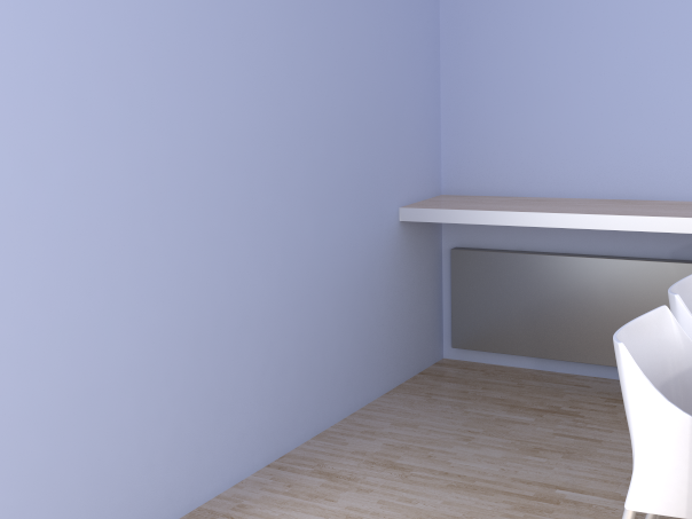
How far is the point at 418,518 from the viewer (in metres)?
3.39

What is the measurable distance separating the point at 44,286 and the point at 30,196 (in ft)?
0.85

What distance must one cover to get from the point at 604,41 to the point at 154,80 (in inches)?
88.9

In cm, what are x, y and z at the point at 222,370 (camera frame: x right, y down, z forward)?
(-44, 40, 359)

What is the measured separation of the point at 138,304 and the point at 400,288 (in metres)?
1.84

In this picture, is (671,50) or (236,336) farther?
(671,50)

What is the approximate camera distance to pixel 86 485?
3.01 meters

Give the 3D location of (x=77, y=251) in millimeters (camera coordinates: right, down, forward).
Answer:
(-786, -25, 2927)

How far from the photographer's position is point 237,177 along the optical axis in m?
3.60

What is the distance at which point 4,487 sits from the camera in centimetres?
273

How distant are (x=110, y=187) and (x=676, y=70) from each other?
260 centimetres

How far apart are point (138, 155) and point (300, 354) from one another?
4.07 feet

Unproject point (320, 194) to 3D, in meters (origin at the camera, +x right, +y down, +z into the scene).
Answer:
(-0.11, -0.26, 4.10)

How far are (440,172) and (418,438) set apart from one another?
4.91 feet

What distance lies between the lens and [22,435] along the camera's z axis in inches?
109

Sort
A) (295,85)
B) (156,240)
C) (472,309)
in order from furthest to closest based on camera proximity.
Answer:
(472,309) > (295,85) > (156,240)

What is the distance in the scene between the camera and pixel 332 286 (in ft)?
13.9

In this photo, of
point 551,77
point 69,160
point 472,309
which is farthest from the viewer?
point 472,309

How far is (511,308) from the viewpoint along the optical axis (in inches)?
194

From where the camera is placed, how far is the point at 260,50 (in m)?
3.68

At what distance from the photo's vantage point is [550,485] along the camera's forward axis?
3642 mm

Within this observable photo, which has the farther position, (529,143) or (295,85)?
(529,143)

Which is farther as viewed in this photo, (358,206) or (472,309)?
(472,309)
